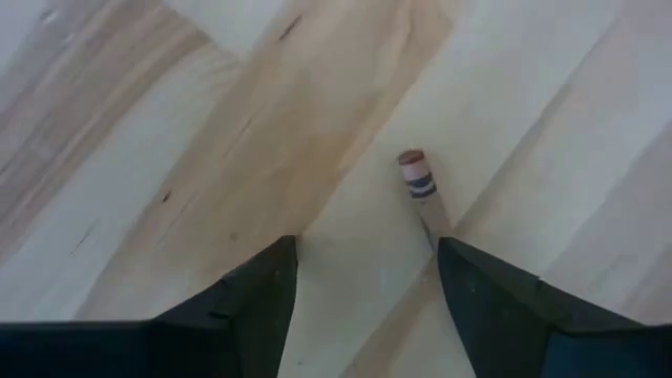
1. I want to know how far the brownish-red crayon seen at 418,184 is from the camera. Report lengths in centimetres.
It's about 11.0 cm away.
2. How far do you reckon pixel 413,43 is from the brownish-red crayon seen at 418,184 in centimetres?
~4.3 cm
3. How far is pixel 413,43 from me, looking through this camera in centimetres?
Around 10.2 cm.
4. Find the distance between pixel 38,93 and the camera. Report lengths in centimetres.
About 8.6 cm from the camera.
